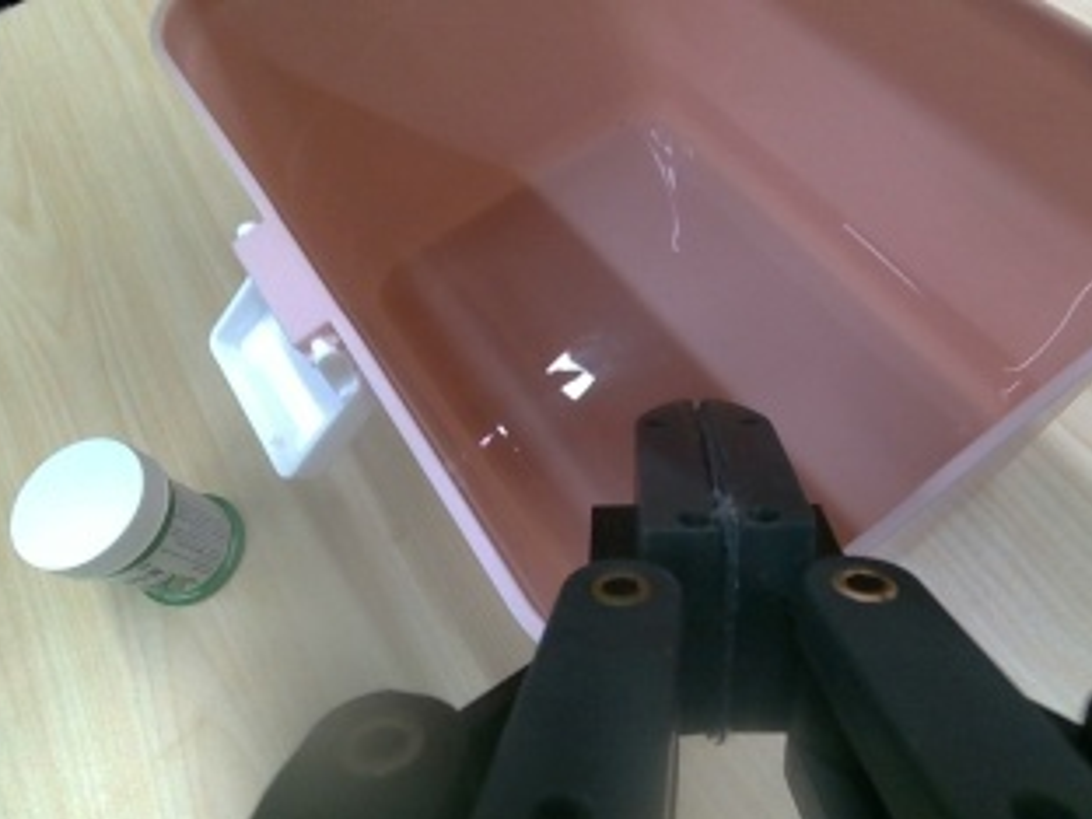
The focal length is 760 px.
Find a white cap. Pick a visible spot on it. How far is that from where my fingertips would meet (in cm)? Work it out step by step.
Where the fingertips would meet: pixel (689, 463), depth ≈ 11.2 cm
White cap: pixel (92, 505), depth ≈ 21.8 cm
Ahead = object depth - fingertip depth = 21.8 - 11.2 = 10.6 cm
Right of the fingertips ≈ -16.4 cm
Down from the fingertips ≈ 1.9 cm
Total distance = √(ahead² + right² + down²) = √(10.6² + (-16.4)² + 1.9²) = 19.6 cm
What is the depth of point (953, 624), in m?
0.065
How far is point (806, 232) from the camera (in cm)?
28.6
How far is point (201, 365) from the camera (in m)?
0.301
